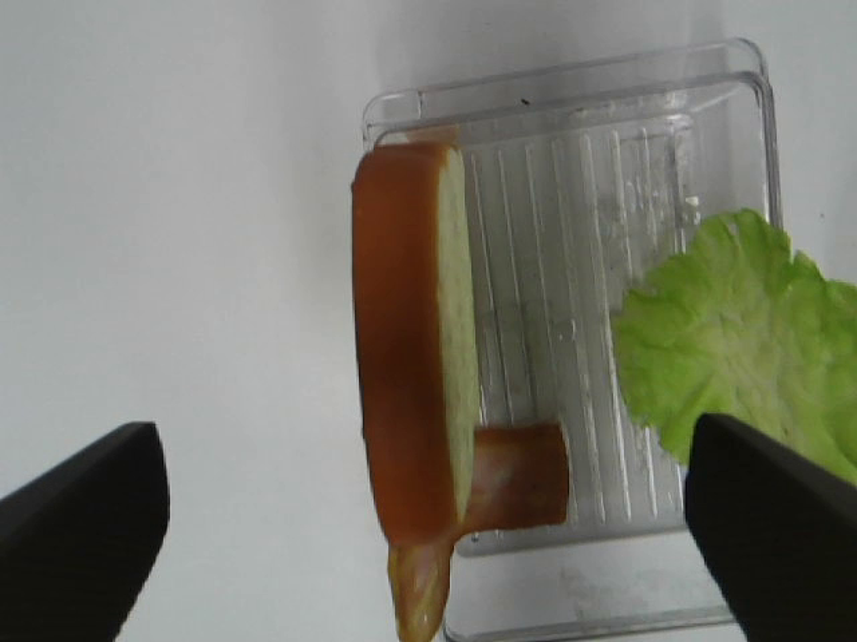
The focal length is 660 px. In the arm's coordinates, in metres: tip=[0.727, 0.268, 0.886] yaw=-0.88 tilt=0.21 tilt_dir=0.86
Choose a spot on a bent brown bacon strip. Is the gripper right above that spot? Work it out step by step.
Bent brown bacon strip: at (518, 491)
Going straight down, the gripper lands at: (426, 436)
Gap right in the picture ≈ 0.038 m
Gap up in the picture ≈ -0.076 m
Picture right, in the arm's axes = (cos(yaw), sin(yaw)) = (cos(-0.88), sin(-0.88)) = (0.637, -0.771)
Picture up, in the arm's axes = (-sin(yaw), cos(yaw)) = (0.771, 0.637)
Move = gap right * picture right + gap up * picture up = 0.038 * (0.637, -0.771) + (-0.076) * (0.771, 0.637) = (-0.034, -0.078) m
Target = tip + move = (0.727, 0.268) + (-0.034, -0.078) = (0.693, 0.190) m
Distance to move = sqrt((-0.034)^2 + (-0.078)^2) = 0.085 m
Lined up (within 0.02 m)? 0.085 >= 0.02, so no
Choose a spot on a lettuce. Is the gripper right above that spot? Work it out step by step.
Lettuce: at (737, 328)
Going straight down, the gripper lands at: (426, 436)
Gap right in the picture ≈ 0.111 m
Gap up in the picture ≈ 0.001 m
Picture right, in the arm's axes = (cos(yaw), sin(yaw)) = (cos(-0.88), sin(-0.88)) = (0.637, -0.771)
Picture up, in the arm's axes = (-sin(yaw), cos(yaw)) = (0.771, 0.637)
Move = gap right * picture right + gap up * picture up = 0.111 * (0.637, -0.771) + 0.001 * (0.771, 0.637) = (0.071, -0.085) m
Target = tip + move = (0.727, 0.268) + (0.071, -0.085) = (0.798, 0.183) m
Distance to move = sqrt(0.071^2 + (-0.085)^2) = 0.111 m
Lined up (within 0.02 m)? 0.111 >= 0.02, so no
